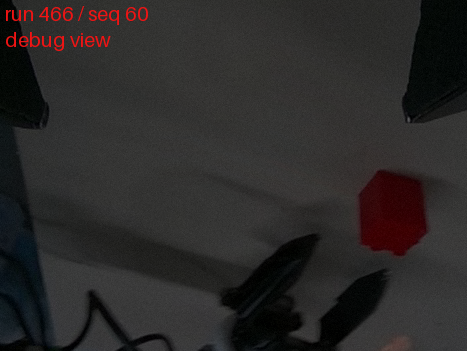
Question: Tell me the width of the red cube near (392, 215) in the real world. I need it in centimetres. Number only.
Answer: 4.0

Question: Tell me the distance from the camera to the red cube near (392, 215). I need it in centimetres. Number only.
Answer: 30.5

